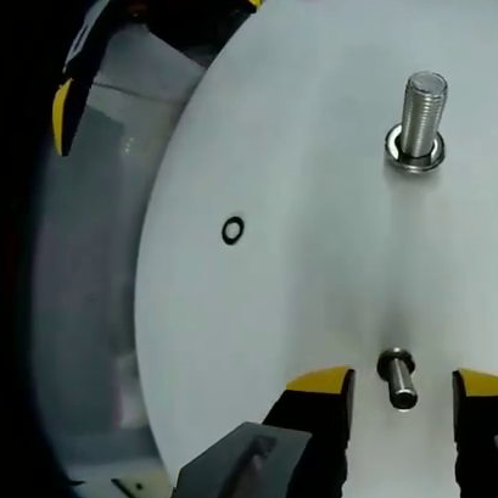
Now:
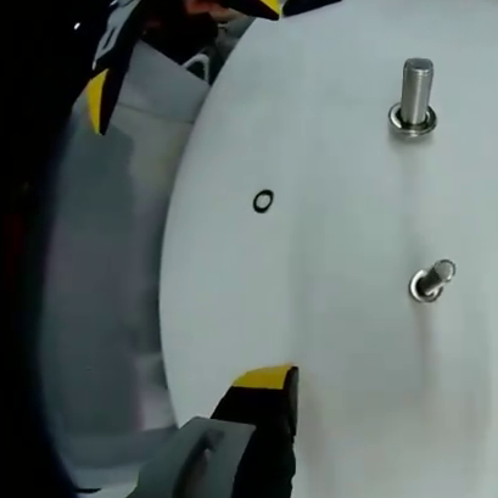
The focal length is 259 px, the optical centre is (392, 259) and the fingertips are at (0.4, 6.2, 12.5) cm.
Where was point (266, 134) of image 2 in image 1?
[246, 144]
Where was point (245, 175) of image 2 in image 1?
[217, 197]
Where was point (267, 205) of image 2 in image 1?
[236, 236]
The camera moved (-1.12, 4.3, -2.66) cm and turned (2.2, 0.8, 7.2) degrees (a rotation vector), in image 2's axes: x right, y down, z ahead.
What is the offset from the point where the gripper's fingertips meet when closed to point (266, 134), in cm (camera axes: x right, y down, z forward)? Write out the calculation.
Match in image 1: (246, 144)
Lens distortion: too large to triangulate
Depth by eye: about 18.6 cm
Right of the camera: about -11.0 cm
Down from the camera: about -10.8 cm
From the fingertips = (right, down, depth) - fingertips = (-11.0, -10.8, 18.6) - (0.4, 6.2, 12.5) = (-11.4, -17.0, 6.1) cm
If I closed now, would that point be between the fingertips? no
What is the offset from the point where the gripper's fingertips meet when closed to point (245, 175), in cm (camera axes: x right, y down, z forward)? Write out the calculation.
Match in image 1: (217, 197)
Lens distortion: too large to triangulate
Depth by eye: about 17.6 cm
Right of the camera: about -11.8 cm
Down from the camera: about -6.7 cm
From the fingertips = (right, down, depth) - fingertips = (-11.8, -6.7, 17.6) - (0.4, 6.2, 12.5) = (-12.2, -12.9, 5.1) cm
If I closed now, would that point be between the fingertips? no
